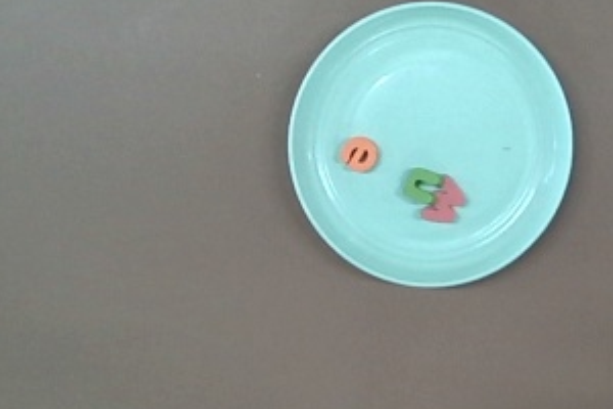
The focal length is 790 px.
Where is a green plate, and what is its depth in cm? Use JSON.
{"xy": [509, 101], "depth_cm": 56.5}
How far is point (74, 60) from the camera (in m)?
0.576
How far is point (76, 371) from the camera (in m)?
0.613
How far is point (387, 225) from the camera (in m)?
0.580
